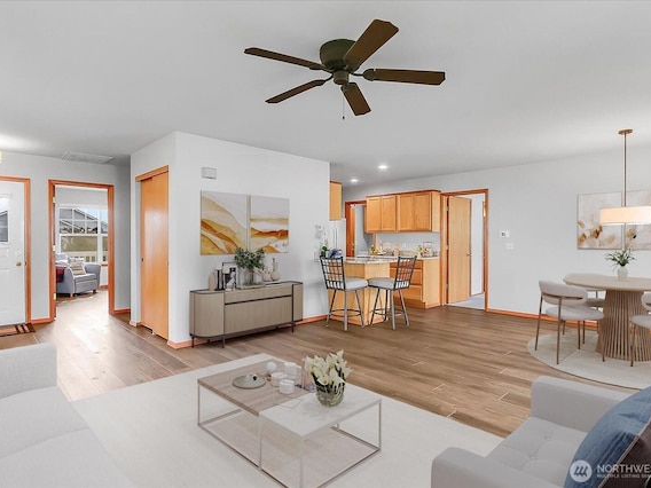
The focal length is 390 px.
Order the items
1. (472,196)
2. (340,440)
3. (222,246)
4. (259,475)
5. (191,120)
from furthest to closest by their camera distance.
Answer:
(472,196), (222,246), (191,120), (340,440), (259,475)

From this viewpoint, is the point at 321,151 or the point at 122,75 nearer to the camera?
the point at 122,75

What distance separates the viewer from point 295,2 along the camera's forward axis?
207 centimetres

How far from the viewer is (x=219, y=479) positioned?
6.79ft

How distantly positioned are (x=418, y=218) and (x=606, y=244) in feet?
9.67

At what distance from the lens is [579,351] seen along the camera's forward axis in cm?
451

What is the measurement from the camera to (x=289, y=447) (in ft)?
7.92

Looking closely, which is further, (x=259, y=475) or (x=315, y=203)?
(x=315, y=203)

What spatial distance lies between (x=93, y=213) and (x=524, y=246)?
10.1m

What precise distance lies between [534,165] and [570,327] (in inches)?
101

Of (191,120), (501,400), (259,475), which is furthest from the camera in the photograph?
(191,120)

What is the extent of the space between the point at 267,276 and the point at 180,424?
281 cm

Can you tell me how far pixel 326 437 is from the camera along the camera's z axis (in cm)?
254

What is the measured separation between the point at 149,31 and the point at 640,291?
481 centimetres

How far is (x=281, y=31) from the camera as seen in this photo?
7.77 feet

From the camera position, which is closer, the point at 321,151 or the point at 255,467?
the point at 255,467

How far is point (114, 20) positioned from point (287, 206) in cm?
361

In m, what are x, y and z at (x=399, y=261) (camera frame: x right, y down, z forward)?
(1.05, 0.25, 5.60)

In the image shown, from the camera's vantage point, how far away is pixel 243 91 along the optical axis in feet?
10.8

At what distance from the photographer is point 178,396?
10.2 feet

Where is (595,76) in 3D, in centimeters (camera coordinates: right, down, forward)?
(208, -130, 309)

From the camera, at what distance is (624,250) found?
5.63 metres

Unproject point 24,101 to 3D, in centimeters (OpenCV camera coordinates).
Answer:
(-273, -130, 342)
